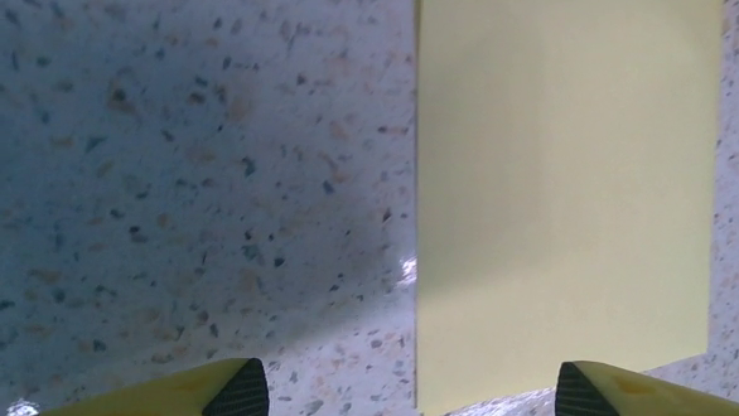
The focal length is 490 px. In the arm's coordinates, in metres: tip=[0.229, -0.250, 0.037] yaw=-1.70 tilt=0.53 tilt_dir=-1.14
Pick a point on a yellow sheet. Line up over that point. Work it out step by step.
Yellow sheet: pixel (570, 64)
Where the gripper would land: (361, 327)
Gap right in the picture ≈ 0.058 m
Gap up in the picture ≈ 0.062 m
Picture right, in the arm's axes = (cos(yaw), sin(yaw)) = (cos(-1.70), sin(-1.70)) = (-0.129, -0.992)
Picture up, in the arm's axes = (-sin(yaw), cos(yaw)) = (0.992, -0.129)
Move = gap right × picture right + gap up × picture up = 0.058 × (-0.129, -0.992) + 0.062 × (0.992, -0.129) = (0.054, -0.066) m
New position = tip + move = (0.229, -0.250) + (0.054, -0.066) = (0.283, -0.316) m
Distance to move = √(0.054² + (-0.066)²) = 0.085 m
Already lined up (within 0.02 m)? 0.085 ≥ 0.02, so no
